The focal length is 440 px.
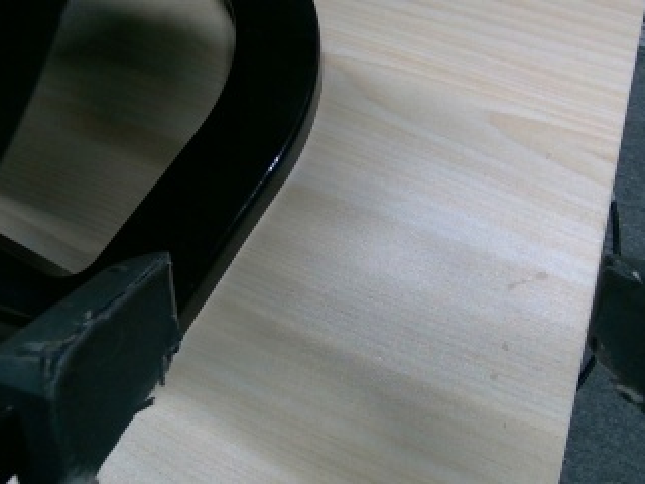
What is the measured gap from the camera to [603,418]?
0.79 metres

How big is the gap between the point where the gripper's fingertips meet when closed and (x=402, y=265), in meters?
0.06

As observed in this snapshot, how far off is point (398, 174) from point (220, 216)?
0.07 meters

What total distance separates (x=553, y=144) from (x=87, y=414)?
194mm

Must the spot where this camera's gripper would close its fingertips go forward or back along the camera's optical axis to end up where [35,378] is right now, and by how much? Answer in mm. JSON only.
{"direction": "back", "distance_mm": 55}

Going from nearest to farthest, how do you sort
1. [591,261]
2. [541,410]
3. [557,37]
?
[541,410] → [591,261] → [557,37]

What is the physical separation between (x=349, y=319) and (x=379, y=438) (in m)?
0.04

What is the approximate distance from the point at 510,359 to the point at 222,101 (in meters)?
0.15

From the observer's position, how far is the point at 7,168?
194 millimetres

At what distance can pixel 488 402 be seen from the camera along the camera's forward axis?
0.479ft

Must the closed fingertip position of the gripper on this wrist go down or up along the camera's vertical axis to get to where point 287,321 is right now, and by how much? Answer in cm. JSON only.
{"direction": "down", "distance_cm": 2.1}

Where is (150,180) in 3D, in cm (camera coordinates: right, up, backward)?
(-7.2, 2.6, -18.7)

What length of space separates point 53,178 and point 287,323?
4.71 inches

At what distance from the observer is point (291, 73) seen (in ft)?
0.63

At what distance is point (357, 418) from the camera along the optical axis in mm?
146

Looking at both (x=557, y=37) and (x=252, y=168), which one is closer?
(x=252, y=168)

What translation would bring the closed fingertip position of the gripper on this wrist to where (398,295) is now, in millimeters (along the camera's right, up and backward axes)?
(14, -11, -51)

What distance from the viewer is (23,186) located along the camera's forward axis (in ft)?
0.62

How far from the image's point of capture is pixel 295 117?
184mm

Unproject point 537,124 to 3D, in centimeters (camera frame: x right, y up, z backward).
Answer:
(9.6, 5.3, -19.1)

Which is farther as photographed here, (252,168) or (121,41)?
(121,41)

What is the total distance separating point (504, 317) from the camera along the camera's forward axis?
0.516ft

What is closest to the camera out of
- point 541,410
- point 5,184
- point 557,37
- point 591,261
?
point 541,410

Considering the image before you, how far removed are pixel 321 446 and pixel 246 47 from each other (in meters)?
0.17

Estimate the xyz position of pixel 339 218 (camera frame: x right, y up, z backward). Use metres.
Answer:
(0.007, 0.009, -0.177)

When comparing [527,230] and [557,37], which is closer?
[527,230]

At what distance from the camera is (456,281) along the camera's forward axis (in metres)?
0.16
